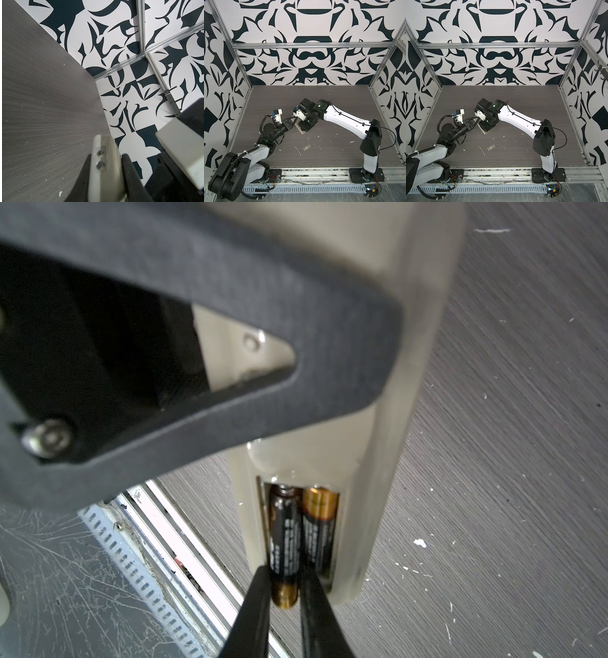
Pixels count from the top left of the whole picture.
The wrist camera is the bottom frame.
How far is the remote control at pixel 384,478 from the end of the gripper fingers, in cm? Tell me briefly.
Straight-line range from the fingertips to the remote control at pixel 384,478: 6 cm.
